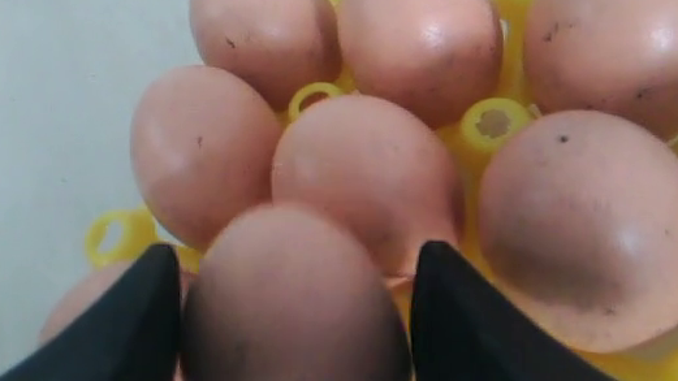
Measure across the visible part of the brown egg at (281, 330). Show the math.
True span ~ 3.8 cm
Opposite edges: (181, 330), (404, 330)
Apparent span = 404 - 181 = 223 px
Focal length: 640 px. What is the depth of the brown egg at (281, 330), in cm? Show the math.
Depth = focal length * true span / apparent span = 640 * 3.8 / 223 = 10.9 cm
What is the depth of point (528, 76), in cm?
16.3
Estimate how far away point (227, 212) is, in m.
0.162
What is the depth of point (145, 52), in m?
0.293
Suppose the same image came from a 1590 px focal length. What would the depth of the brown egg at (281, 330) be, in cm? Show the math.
Depth = focal length * true span / apparent span = 1590 * 3.8 / 223 = 27.1 cm
